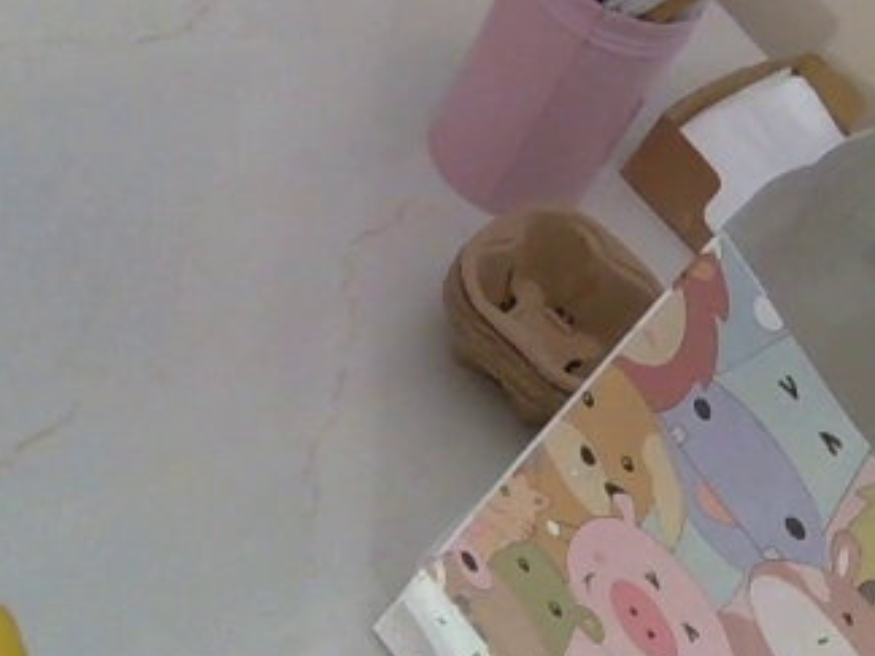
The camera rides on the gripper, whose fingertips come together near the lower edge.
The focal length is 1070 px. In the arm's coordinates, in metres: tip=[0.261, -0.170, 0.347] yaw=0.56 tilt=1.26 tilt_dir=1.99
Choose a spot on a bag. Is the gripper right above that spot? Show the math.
Bag: pixel (703, 638)
Spot straight below the gripper: below the picture
Offset right in the picture ≈ 0.119 m
Offset up in the picture ≈ 0.094 m
Picture right, in the arm's axes = (cos(yaw), sin(yaw)) = (cos(0.56), sin(0.56)) = (0.847, 0.531)
Picture up, in the arm's axes = (-sin(yaw), cos(yaw)) = (-0.531, 0.847)
Move = offset right * picture right + offset up * picture up = 0.119 * (0.847, 0.531) + 0.094 * (-0.531, 0.847) = (0.051, 0.143) m
New position = tip + move = (0.261, -0.170) + (0.051, 0.143) = (0.312, -0.027) m
Distance to move = sqrt(0.051^2 + 0.143^2) = 0.152 m
Lined up (within 0.02 m)? 0.152 >= 0.02, so no
